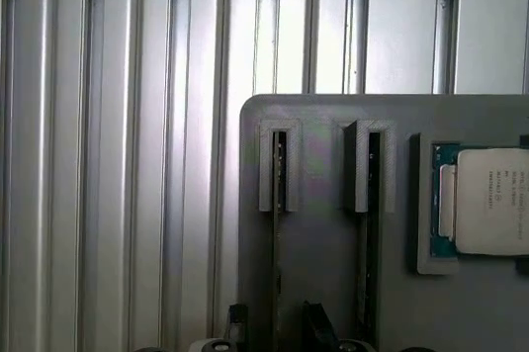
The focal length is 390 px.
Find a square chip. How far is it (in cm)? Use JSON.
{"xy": [504, 185], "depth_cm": 15.1}
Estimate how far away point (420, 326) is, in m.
0.168
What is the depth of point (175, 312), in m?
0.183
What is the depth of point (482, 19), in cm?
17.0
